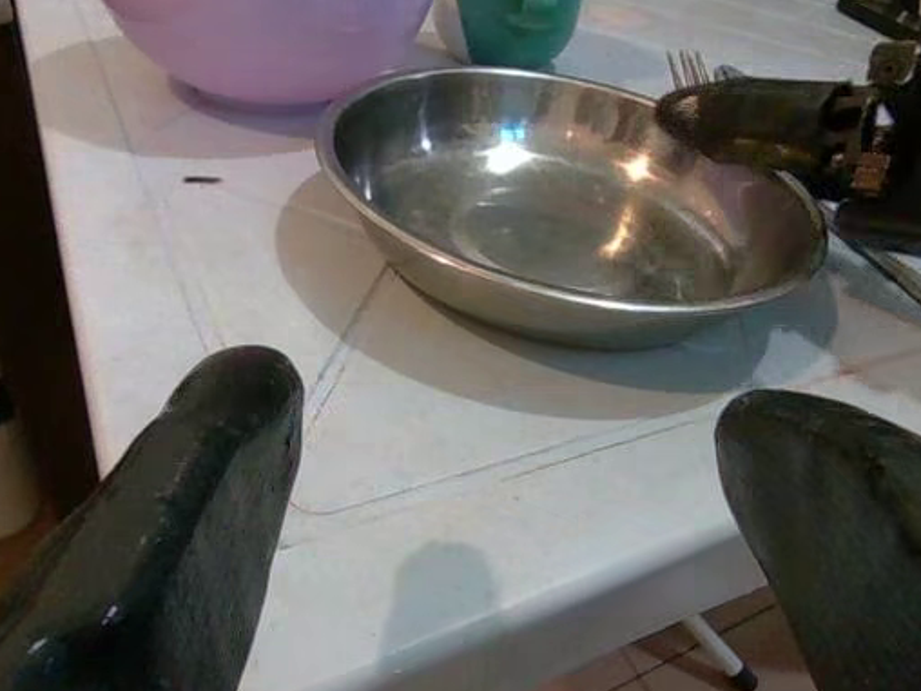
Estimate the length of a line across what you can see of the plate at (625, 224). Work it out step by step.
True span ≈ 14.7 cm
Opposite edges: (316, 155), (818, 267)
Span in the image = √((818 - 316)² + (267 - 155)²) = 514 px
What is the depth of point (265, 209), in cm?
25.3
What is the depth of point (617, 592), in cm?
16.0
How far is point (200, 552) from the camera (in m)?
0.064
